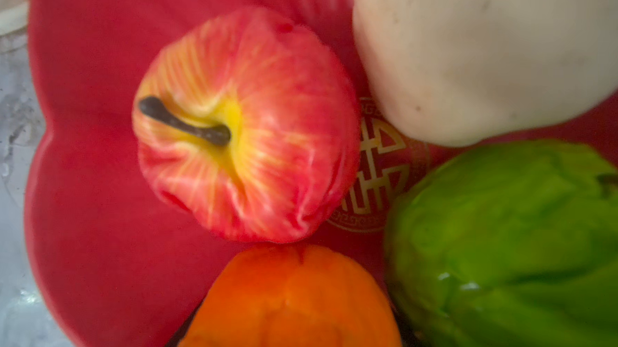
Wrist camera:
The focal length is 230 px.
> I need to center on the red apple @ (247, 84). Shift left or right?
Left
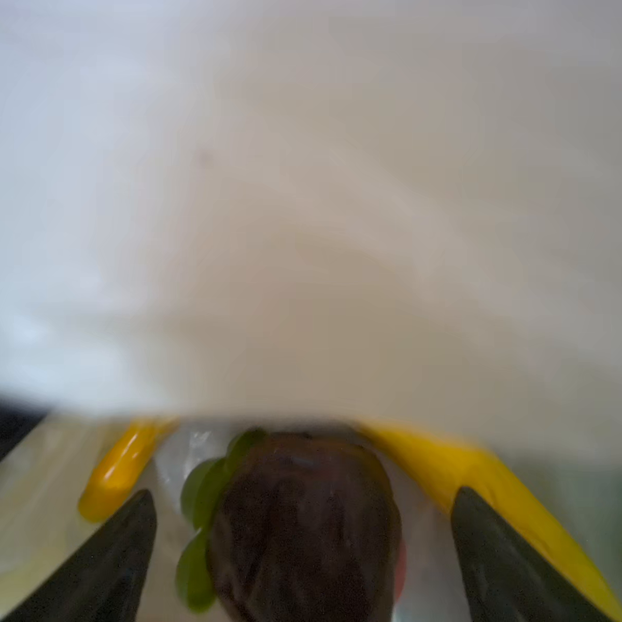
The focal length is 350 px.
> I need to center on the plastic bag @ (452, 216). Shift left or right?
Right
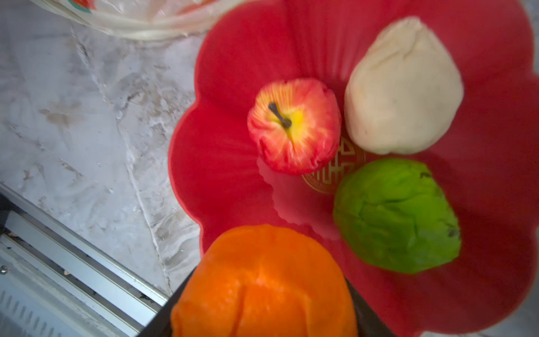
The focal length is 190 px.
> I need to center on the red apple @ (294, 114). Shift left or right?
Right
